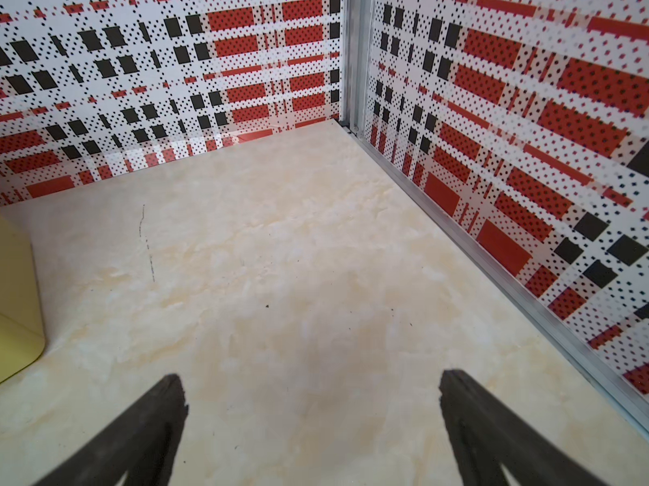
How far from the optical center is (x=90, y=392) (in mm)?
234

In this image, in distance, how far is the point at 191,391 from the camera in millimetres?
237

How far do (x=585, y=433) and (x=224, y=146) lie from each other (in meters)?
0.58

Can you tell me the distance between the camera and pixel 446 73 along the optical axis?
36.5cm

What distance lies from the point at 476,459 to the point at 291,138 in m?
0.50

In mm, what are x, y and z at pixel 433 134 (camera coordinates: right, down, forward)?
(162, -153, 418)

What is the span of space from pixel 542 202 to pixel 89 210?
23.36 inches

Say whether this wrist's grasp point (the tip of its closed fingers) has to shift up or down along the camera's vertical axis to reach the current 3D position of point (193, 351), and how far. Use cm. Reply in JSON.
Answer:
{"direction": "down", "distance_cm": 4.8}

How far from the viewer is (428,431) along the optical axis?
0.22 metres

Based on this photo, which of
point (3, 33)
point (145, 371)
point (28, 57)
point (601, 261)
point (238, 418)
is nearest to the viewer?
point (238, 418)

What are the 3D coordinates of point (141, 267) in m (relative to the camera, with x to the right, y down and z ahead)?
(-0.225, 0.027, 0.323)

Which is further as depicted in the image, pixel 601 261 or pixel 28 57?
pixel 28 57

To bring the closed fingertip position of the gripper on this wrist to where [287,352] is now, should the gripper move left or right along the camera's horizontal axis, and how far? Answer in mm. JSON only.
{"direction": "left", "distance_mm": 31}

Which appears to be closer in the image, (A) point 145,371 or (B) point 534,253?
(A) point 145,371

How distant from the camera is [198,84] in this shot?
1.464 ft

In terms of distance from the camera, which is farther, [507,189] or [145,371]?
[507,189]

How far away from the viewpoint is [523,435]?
0.07m

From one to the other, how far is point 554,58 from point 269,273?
1.114ft

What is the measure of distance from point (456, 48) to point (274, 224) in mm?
307

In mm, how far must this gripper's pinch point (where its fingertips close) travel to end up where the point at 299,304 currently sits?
196

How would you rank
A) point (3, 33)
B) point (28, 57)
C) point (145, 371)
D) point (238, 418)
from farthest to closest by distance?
point (28, 57) > point (3, 33) > point (145, 371) > point (238, 418)

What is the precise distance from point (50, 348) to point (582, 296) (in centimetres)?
54.6

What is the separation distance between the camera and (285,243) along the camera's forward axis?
1.130 feet

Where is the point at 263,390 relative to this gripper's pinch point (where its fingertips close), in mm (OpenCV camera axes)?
(-50, 71, 141)

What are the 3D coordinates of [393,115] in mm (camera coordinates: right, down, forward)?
(120, -212, 490)

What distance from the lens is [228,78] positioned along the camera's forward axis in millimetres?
458

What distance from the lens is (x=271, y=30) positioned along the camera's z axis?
17.37 inches
